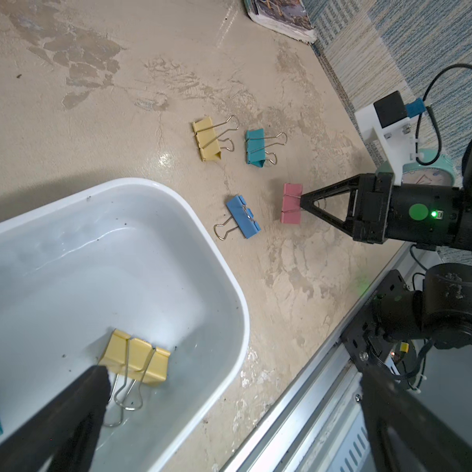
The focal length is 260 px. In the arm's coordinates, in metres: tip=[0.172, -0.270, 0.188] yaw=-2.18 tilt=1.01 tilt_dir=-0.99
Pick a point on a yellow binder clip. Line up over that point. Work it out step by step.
Yellow binder clip: at (138, 359)
Going straight down, the gripper lands at: (143, 367)
Error right in the image ≈ -0.004 m
Error up in the image ≈ 0.006 m
Image right, in the arm's axes = (cos(yaw), sin(yaw)) = (cos(-2.18), sin(-2.18)) = (-0.572, -0.820)
Image up, in the arm's axes = (-sin(yaw), cos(yaw)) = (0.820, -0.572)
Move = error right * image right + error up * image up = -0.004 * (-0.572, -0.820) + 0.006 * (0.820, -0.572) = (0.007, 0.000) m
Goal = tip + move = (0.172, -0.270) + (0.007, 0.000) = (0.179, -0.270) m
Distance to move = sqrt(0.007^2 + 0.000^2) = 0.007 m
Lined up to begin with (within 0.02 m)? 0.007 < 0.02, so yes
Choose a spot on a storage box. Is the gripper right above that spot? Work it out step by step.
Storage box: at (56, 266)
Going straight down, the gripper lands at: (143, 367)
Error right in the image ≈ -0.075 m
Error up in the image ≈ 0.069 m
Image right, in the arm's axes = (cos(yaw), sin(yaw)) = (cos(-2.18), sin(-2.18)) = (-0.572, -0.820)
Image up, in the arm's axes = (-sin(yaw), cos(yaw)) = (0.820, -0.572)
Move = error right * image right + error up * image up = -0.075 * (-0.572, -0.820) + 0.069 * (0.820, -0.572) = (0.099, 0.022) m
Goal = tip + move = (0.172, -0.270) + (0.099, 0.022) = (0.271, -0.248) m
Distance to move = sqrt(0.099^2 + 0.022^2) = 0.101 m
Lined up (within 0.02 m)? 0.101 >= 0.02, so no
